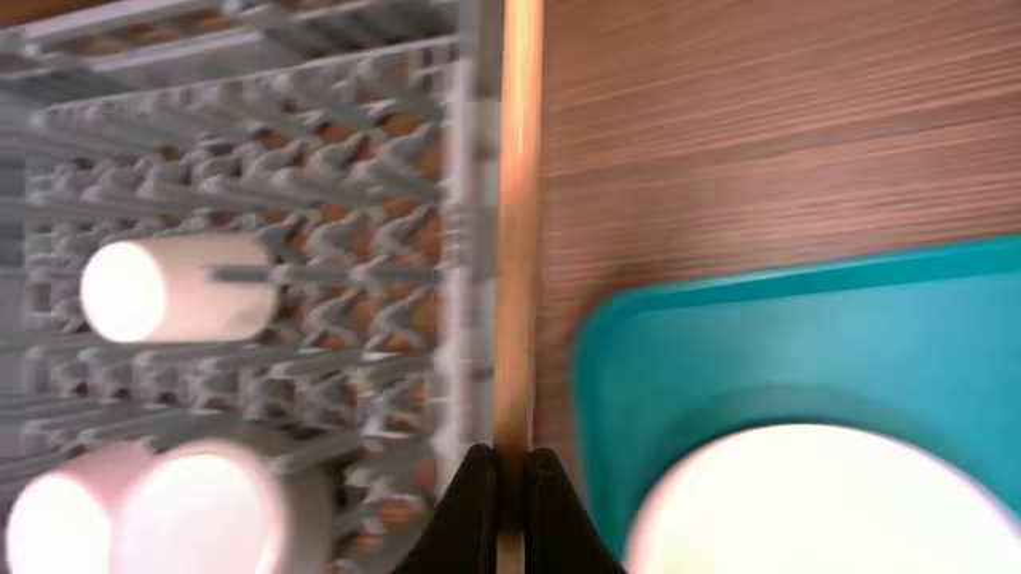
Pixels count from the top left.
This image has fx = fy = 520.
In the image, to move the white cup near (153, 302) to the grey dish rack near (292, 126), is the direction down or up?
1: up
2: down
1: up
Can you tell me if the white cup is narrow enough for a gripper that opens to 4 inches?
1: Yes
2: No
1: Yes
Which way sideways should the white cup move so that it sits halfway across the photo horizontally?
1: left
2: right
2: right
